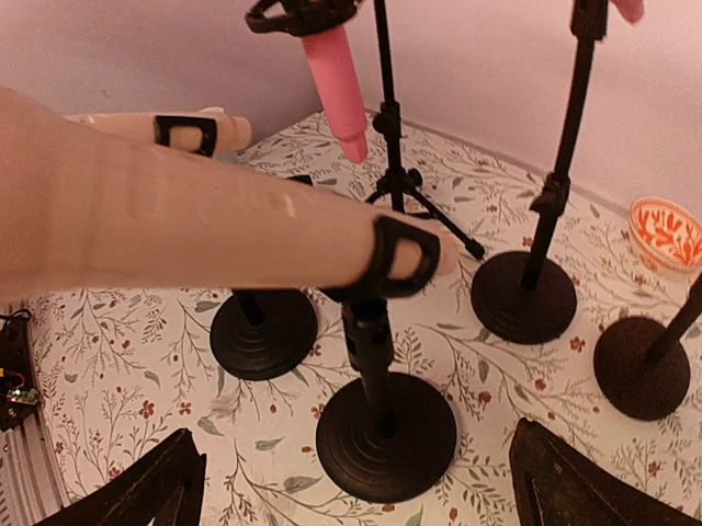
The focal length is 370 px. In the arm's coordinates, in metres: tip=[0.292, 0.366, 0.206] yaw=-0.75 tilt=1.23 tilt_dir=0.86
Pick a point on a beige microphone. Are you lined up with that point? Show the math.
Beige microphone: pixel (103, 208)
Going straight down, the gripper lands at: (392, 517)
Error right in the picture: about -0.037 m
Error up in the picture: about 0.019 m
Picture right, in the arm's axes = (cos(yaw), sin(yaw)) = (cos(-0.75), sin(-0.75)) = (0.732, -0.682)
Picture up, in the arm's axes = (-sin(yaw), cos(yaw)) = (0.682, 0.732)
Move = error right * picture right + error up * picture up = -0.037 * (0.732, -0.682) + 0.019 * (0.682, 0.732) = (-0.014, 0.039) m
Target = tip + move = (0.292, 0.366) + (-0.014, 0.039) = (0.278, 0.405) m
Length of the move = sqrt((-0.014)^2 + 0.039^2) = 0.041 m
Lined up (within 0.02 m)? 0.041 >= 0.02, so no
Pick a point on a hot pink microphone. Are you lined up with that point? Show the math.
Hot pink microphone: pixel (315, 21)
Going straight down, the gripper lands at: (392, 517)
Error right in the picture: about -0.013 m
Error up in the picture: about 0.220 m
Picture right, in the arm's axes = (cos(yaw), sin(yaw)) = (cos(-0.75), sin(-0.75)) = (0.732, -0.682)
Picture up, in the arm's axes = (-sin(yaw), cos(yaw)) = (0.682, 0.732)
Move = error right * picture right + error up * picture up = -0.013 * (0.732, -0.682) + 0.220 * (0.682, 0.732) = (0.141, 0.170) m
Target = tip + move = (0.292, 0.366) + (0.141, 0.170) = (0.433, 0.536) m
Length of the move = sqrt(0.141^2 + 0.170^2) = 0.221 m
Lined up (within 0.02 m)? 0.221 >= 0.02, so no
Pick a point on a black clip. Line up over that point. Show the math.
Black clip: pixel (165, 123)
Going straight down, the gripper lands at: (392, 517)
Error right in the picture: about -0.102 m
Error up in the picture: about 0.161 m
Picture right, in the arm's axes = (cos(yaw), sin(yaw)) = (cos(-0.75), sin(-0.75)) = (0.732, -0.682)
Picture up, in the arm's axes = (-sin(yaw), cos(yaw)) = (0.682, 0.732)
Move = error right * picture right + error up * picture up = -0.102 * (0.732, -0.682) + 0.161 * (0.682, 0.732) = (0.035, 0.187) m
Target = tip + move = (0.292, 0.366) + (0.035, 0.187) = (0.327, 0.553) m
Length of the move = sqrt(0.035^2 + 0.187^2) = 0.190 m
Lined up before moving (within 0.02 m)? 0.190 >= 0.02, so no
